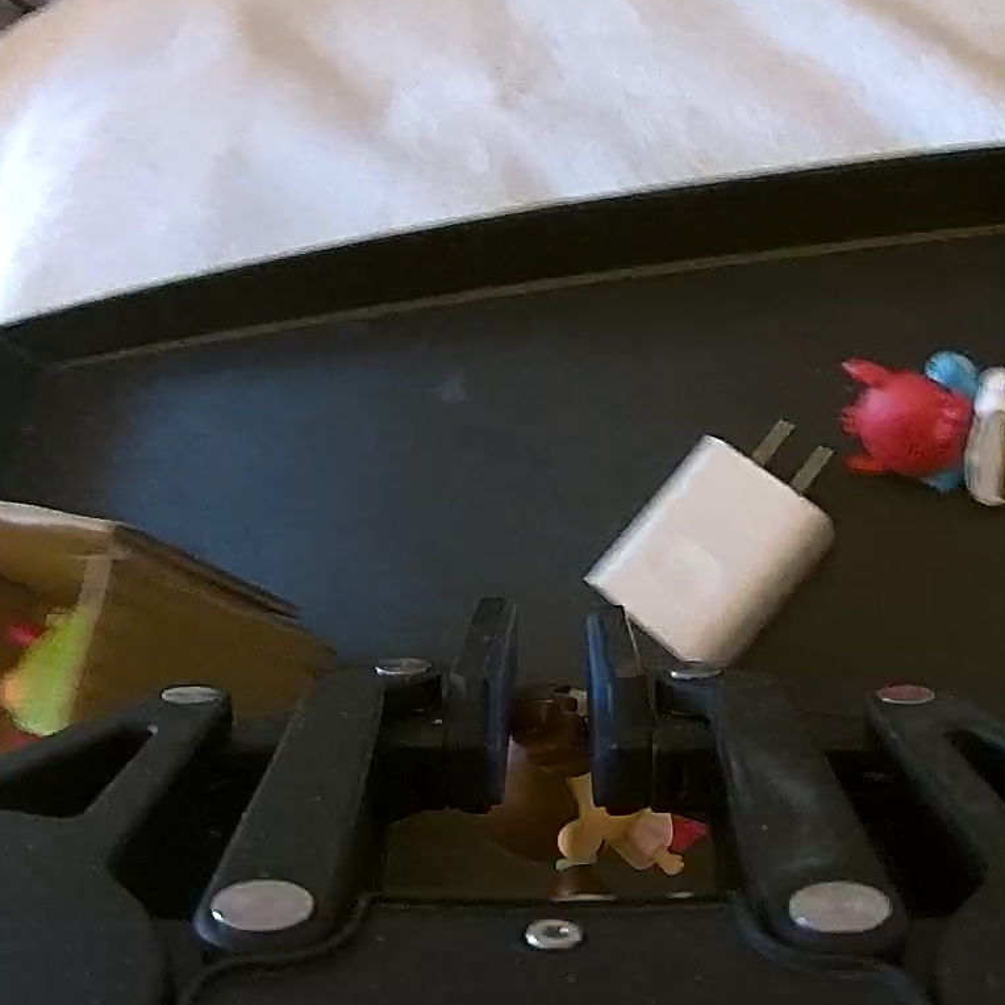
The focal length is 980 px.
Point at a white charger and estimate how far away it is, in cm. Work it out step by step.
Position in the image: (712, 554)
Opposite edges: (667, 481), (793, 588)
Apparent span = √((793 - 667)² + (588 - 481)²) = 165 px
Physical span ≈ 4.0 cm
Depth = focal length · physical span / apparent span = 980 · 4.0 / 165 = 23.8 cm
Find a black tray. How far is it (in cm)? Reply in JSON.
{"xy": [396, 416], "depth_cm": 29.7}
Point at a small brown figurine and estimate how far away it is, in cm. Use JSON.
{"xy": [554, 725], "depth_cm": 11.6}
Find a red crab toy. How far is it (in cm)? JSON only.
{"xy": [903, 429], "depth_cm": 21.1}
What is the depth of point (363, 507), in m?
0.286
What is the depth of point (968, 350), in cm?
23.4
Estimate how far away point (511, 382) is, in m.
0.286
